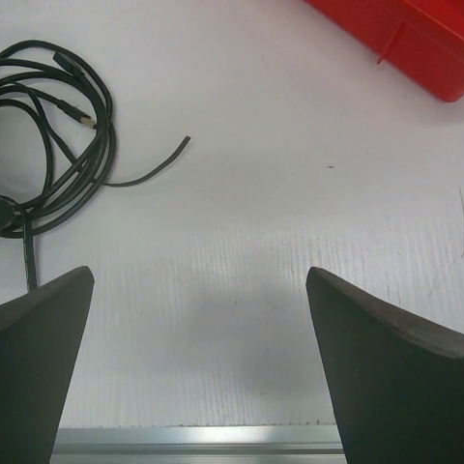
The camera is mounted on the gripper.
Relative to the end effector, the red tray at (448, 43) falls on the right.
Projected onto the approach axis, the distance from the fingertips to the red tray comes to 139mm.
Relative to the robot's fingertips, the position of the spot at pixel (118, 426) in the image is lower.
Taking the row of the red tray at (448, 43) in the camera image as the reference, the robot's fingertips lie below it.
